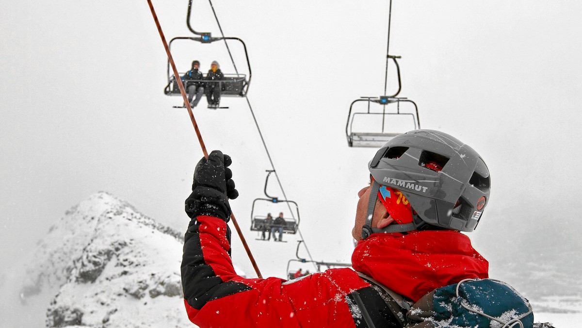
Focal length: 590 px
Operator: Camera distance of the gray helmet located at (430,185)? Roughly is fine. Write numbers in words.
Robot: one hundred twenty-nine centimetres
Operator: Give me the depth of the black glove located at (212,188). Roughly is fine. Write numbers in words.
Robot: one hundred forty-two centimetres
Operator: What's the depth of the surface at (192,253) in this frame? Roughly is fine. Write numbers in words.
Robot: one hundred thirty centimetres
